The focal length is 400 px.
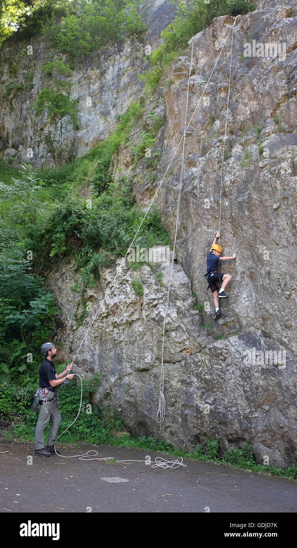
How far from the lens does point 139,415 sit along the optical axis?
32.2ft

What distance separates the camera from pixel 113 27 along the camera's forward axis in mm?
24953

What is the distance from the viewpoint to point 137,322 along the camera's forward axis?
10508mm

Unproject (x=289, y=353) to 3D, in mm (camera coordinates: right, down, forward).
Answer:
(3006, 1698, 8555)

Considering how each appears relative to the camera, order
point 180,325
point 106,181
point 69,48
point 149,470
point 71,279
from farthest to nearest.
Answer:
point 69,48 > point 106,181 > point 71,279 > point 180,325 > point 149,470

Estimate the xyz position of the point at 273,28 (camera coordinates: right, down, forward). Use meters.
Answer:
(3.60, -7.02, 11.53)

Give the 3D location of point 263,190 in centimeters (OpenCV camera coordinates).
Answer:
(277, -201, 966)

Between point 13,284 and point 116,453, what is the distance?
5850 mm

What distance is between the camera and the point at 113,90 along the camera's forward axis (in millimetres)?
23797

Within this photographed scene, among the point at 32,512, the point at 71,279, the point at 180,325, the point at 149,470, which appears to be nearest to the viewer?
the point at 32,512

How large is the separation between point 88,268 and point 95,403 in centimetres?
383

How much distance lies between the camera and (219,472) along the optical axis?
26.3ft

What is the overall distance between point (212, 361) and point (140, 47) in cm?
2143

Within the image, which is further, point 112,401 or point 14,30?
point 14,30

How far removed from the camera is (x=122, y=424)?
32.9 ft

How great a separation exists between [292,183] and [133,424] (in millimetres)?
6882

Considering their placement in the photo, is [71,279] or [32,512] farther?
[71,279]

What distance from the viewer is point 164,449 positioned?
366 inches

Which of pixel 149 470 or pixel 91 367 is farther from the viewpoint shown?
pixel 91 367

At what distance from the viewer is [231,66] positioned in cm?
1256

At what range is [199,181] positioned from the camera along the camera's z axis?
36.7ft

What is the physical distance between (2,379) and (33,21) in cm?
2773

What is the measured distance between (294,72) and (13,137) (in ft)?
69.1
